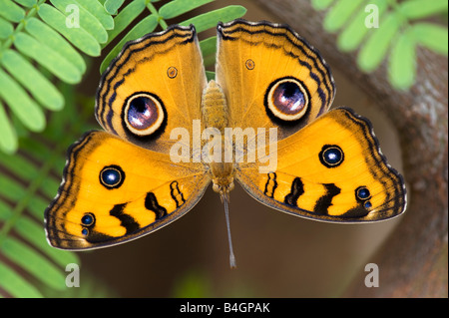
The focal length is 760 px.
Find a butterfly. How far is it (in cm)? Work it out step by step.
Position in the image: (219, 139)
Endpoints: (69, 154), (368, 124)
Size in the image = √((368 − 69)² + (154 − 124)²) = 301 px
Real size ≈ 4.7 cm
Depth = focal length × real size ÷ size in the image = 760 × 4.7 ÷ 301 = 11.9 cm
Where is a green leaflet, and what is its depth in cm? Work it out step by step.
Position in the image: (216, 17)
Endpoints: (180, 24), (245, 9)
Size in the image = √((245 − 180)² + (24 − 9)²) = 67 px
Real size ≈ 1.0 cm
Depth = focal length × real size ÷ size in the image = 760 × 1.0 ÷ 67 = 11.3 cm
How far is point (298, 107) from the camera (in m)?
0.12
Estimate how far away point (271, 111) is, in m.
0.12
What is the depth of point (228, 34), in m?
0.12
